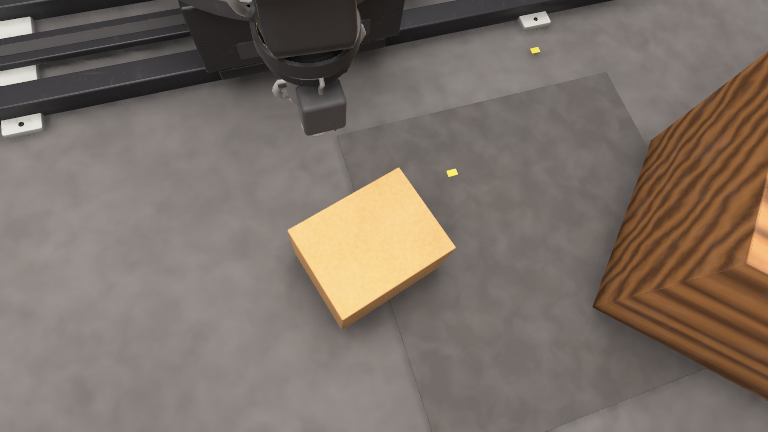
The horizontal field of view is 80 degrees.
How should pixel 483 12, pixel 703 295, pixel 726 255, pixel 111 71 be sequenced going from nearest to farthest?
1. pixel 726 255
2. pixel 703 295
3. pixel 111 71
4. pixel 483 12

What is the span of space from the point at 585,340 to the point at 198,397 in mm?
577

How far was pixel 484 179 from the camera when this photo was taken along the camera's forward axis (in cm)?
78.9

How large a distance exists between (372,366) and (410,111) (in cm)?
43.9

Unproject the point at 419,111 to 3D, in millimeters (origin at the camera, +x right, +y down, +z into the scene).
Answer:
(64, -188, 828)

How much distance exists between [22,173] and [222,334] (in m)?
0.412

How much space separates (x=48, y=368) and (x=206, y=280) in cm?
23.3

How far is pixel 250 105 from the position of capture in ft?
2.625

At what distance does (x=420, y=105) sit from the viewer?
32.75 inches

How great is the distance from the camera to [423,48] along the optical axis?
0.875m

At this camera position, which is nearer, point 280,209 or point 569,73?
point 280,209

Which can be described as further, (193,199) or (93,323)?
(193,199)

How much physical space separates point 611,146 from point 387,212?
0.472 metres

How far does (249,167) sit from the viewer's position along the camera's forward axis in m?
0.762

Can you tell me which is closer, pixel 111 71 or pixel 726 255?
pixel 726 255

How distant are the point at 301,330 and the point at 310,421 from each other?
125 millimetres

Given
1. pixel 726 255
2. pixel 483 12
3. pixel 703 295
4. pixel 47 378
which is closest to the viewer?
pixel 726 255

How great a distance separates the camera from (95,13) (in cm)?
83.3

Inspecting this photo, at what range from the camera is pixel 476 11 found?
86.5 centimetres

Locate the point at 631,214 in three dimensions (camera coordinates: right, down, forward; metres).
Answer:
(0.412, -0.002, 0.768)

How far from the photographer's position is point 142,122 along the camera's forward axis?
77.1 cm

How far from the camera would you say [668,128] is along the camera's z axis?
0.802m

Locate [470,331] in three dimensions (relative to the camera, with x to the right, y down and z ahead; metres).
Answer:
(0.132, 0.176, 0.701)
